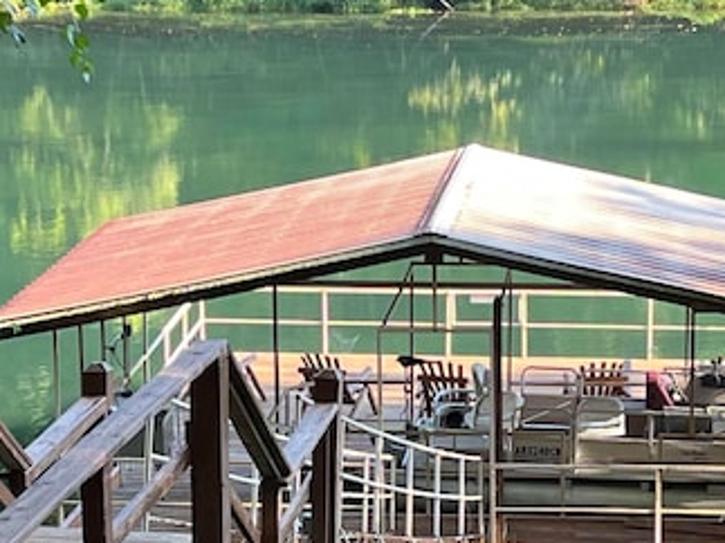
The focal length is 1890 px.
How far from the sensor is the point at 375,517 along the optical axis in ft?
36.4

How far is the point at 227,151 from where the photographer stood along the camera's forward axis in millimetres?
29280

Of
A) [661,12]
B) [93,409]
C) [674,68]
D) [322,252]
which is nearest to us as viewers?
[93,409]

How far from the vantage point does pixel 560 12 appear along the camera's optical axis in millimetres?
47849

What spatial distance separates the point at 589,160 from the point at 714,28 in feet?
58.2

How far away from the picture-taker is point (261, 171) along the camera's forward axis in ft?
89.5

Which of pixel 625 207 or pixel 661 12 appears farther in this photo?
pixel 661 12

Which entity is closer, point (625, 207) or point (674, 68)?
point (625, 207)

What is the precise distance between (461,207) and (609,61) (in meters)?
28.4

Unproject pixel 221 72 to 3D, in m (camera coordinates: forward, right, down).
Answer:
(38.27, -2.84, -3.99)

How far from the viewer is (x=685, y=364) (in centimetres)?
1438

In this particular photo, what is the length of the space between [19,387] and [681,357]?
19.0ft

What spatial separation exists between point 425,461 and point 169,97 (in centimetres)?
2406

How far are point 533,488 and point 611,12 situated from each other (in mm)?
37350

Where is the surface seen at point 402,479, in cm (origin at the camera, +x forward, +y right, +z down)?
(1163, 25, 128)

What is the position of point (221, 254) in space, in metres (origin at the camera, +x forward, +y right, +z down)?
(11.77, -0.88, -0.10)

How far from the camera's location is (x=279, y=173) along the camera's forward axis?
27.0 metres

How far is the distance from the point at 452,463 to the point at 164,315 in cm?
800

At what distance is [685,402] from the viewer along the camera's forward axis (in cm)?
1280

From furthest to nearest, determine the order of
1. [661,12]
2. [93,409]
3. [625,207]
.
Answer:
[661,12]
[625,207]
[93,409]

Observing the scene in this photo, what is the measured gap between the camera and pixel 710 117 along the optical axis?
3230 cm

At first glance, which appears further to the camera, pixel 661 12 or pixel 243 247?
pixel 661 12

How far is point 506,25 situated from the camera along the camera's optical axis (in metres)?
45.6
